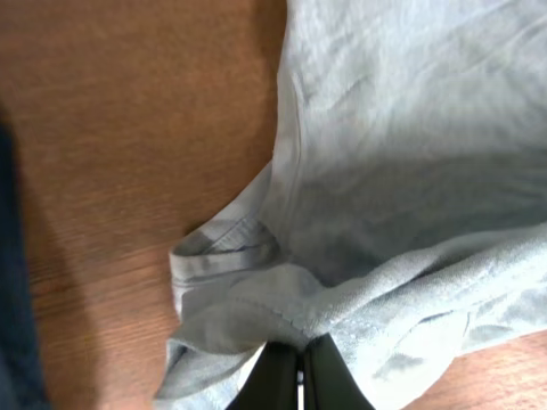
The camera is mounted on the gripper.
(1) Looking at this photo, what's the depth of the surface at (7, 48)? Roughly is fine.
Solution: 0.20 m
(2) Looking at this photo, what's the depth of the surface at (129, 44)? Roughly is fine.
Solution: 0.20 m
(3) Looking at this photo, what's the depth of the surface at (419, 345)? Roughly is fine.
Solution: 0.19 m
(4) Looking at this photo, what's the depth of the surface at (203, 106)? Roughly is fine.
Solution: 0.20 m
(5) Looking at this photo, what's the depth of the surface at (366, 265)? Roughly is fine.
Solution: 0.20 m
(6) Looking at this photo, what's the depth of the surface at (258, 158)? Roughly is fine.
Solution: 0.20 m
